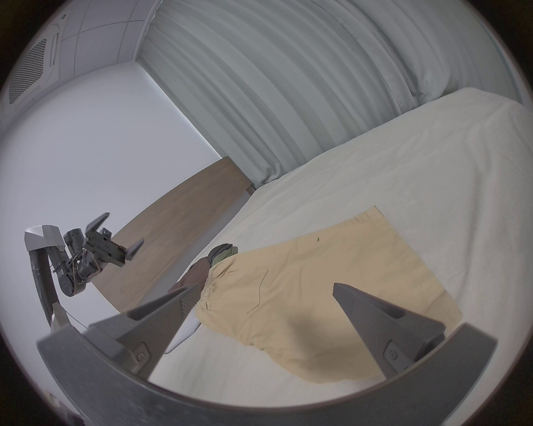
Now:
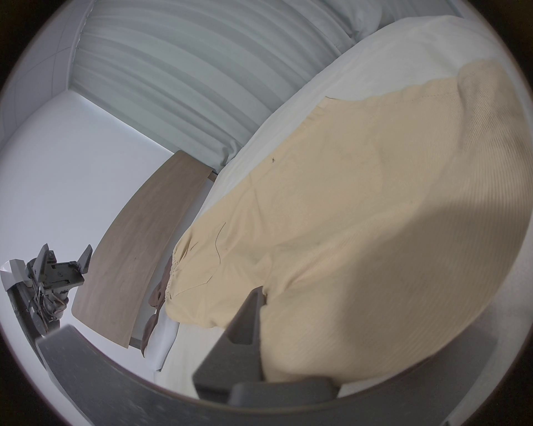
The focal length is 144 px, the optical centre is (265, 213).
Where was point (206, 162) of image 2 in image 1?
[249, 175]
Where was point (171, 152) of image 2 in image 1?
[219, 156]
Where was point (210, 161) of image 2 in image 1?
[252, 176]
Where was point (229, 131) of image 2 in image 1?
[278, 156]
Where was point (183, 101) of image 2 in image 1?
[244, 115]
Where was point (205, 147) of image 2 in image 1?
[251, 162]
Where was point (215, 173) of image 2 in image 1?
[253, 187]
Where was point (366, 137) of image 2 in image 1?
[378, 279]
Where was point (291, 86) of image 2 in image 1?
[346, 131]
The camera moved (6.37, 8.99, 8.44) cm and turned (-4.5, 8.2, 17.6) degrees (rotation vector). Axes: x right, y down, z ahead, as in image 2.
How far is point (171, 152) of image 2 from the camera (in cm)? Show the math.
Match in image 1: (219, 156)
Lens distortion: too large to triangulate
Depth by eye: about 117.1 cm
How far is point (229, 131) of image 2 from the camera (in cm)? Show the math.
Match in image 1: (278, 156)
Lens distortion: too large to triangulate
Depth by eye: about 104.1 cm
